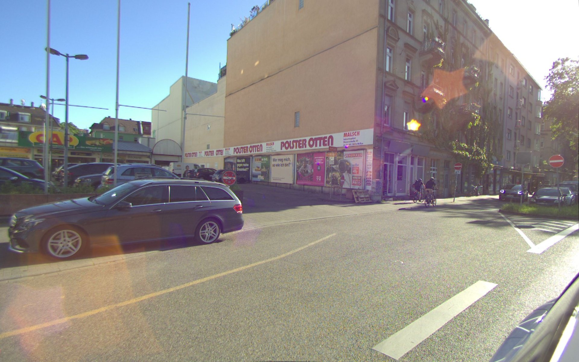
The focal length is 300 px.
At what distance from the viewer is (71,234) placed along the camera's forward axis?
5733 millimetres

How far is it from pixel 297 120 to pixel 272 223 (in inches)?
676

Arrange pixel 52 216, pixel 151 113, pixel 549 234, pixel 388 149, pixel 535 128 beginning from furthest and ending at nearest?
pixel 151 113
pixel 535 128
pixel 388 149
pixel 549 234
pixel 52 216

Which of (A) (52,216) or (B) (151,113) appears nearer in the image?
(A) (52,216)

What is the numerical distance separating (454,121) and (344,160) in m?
13.8

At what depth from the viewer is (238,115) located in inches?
1422

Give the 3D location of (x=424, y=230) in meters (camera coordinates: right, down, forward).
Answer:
(4.37, 1.58, 9.41)

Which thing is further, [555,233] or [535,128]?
[535,128]

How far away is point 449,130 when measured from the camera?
2694 centimetres

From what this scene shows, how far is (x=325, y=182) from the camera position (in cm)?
2292

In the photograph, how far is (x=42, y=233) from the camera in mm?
5352

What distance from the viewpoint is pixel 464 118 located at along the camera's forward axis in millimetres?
28456

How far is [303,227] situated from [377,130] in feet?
40.0

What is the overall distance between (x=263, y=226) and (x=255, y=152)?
23.1m

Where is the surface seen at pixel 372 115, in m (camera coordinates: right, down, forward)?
(5.67, -3.94, 19.62)

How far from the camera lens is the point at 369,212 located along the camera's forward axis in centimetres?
1426

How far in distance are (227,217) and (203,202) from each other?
28.9 inches

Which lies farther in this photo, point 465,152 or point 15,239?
point 465,152

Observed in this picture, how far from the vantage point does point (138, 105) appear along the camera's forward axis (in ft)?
36.2

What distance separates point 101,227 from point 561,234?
12152mm

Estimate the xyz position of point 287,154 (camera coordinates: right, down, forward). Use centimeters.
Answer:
(20, -200, 2713)

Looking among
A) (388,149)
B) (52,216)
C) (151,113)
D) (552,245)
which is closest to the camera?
(52,216)

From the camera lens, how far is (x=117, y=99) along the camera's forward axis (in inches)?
422
